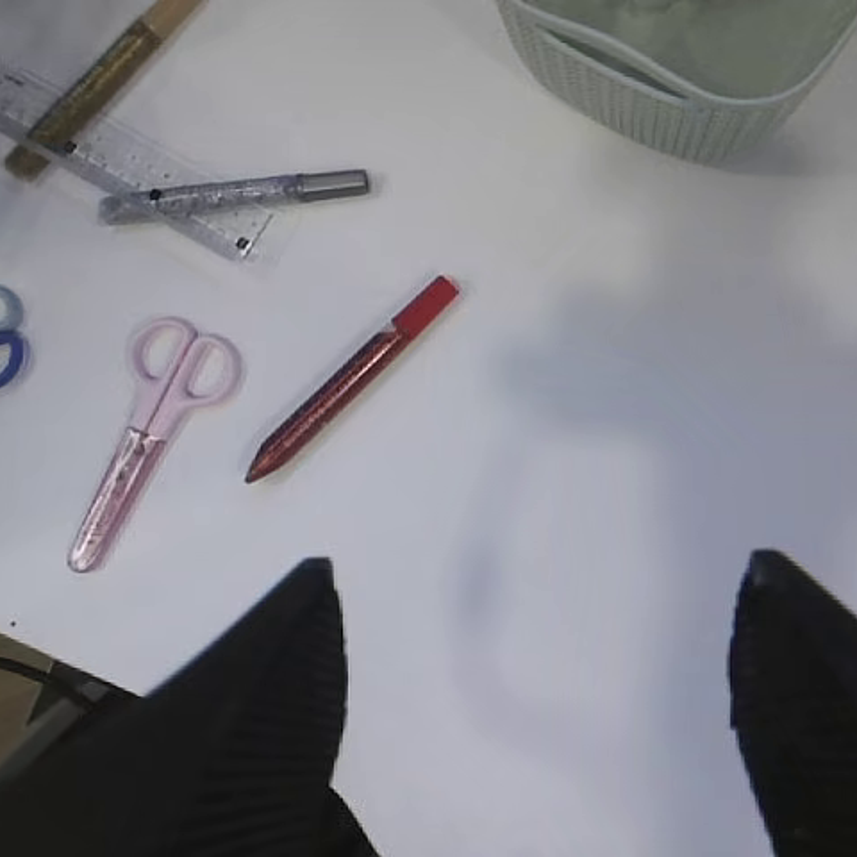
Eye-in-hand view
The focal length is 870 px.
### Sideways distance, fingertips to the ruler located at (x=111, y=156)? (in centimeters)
Left by 20.2 cm

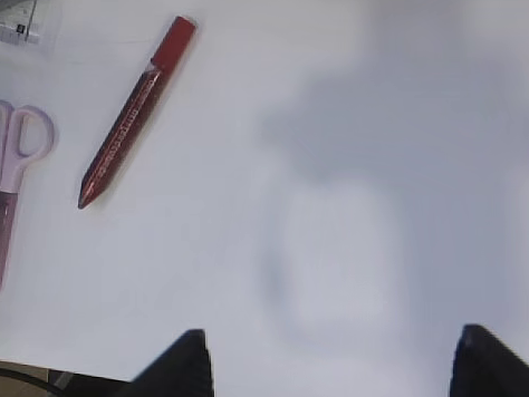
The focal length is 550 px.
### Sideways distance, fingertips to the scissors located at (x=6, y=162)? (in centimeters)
Left by 19.6 cm

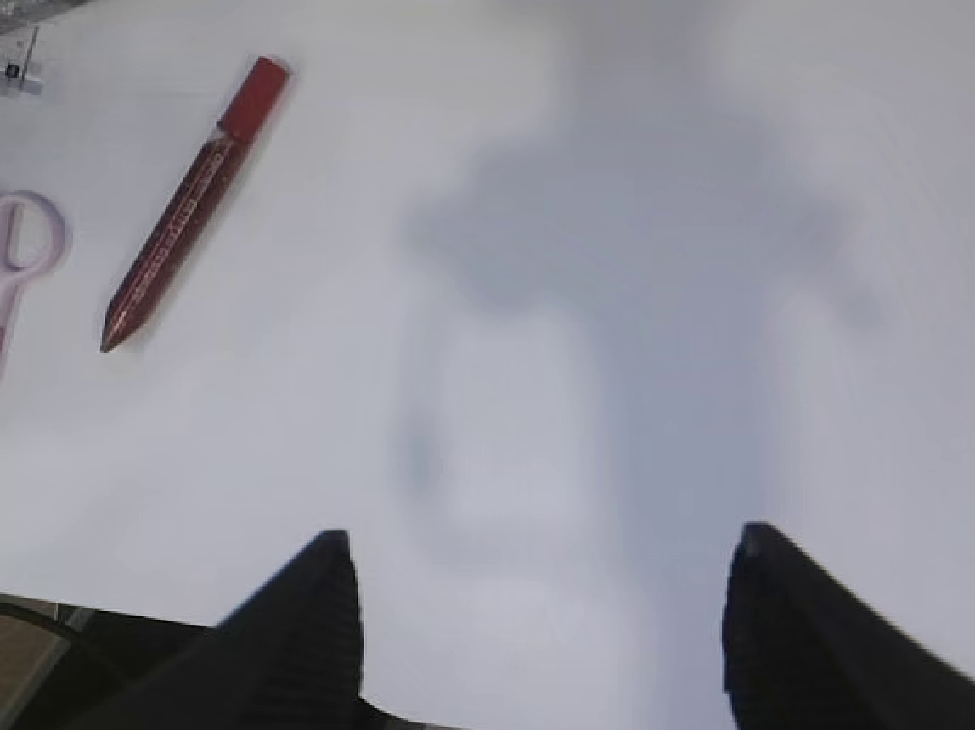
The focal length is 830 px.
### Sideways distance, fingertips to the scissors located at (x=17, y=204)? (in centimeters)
Left by 20.2 cm

